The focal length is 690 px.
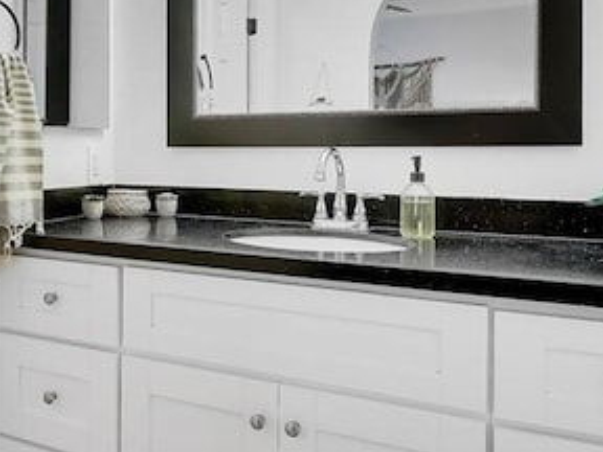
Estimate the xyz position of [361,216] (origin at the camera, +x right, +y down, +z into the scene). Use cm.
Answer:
(15, -3, 188)

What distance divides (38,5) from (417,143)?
1106 mm

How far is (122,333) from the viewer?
60.5 inches

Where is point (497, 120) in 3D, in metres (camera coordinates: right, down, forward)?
(0.47, -0.27, 1.80)

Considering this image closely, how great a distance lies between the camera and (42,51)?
182 cm

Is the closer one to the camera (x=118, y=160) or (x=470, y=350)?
(x=470, y=350)

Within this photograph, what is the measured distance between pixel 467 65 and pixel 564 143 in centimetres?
29

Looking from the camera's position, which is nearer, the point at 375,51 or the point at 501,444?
the point at 501,444

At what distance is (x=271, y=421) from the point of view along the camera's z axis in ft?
4.73

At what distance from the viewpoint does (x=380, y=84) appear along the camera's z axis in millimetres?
1890

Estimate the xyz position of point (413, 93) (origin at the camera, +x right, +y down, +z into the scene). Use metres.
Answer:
(0.28, -0.36, 1.87)

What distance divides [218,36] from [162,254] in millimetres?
844

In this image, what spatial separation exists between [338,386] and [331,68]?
3.01 feet

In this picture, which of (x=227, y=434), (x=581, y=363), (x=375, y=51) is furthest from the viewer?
(x=375, y=51)

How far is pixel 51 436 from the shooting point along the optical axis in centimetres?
164

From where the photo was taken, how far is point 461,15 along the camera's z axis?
180 cm

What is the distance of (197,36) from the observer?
2.04m

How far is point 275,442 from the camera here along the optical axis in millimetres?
1447

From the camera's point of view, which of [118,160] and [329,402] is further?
[118,160]

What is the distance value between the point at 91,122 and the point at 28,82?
1.34ft

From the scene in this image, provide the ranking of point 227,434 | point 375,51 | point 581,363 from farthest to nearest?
1. point 375,51
2. point 227,434
3. point 581,363

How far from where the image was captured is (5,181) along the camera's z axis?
5.05ft

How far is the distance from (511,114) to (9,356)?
1385 millimetres
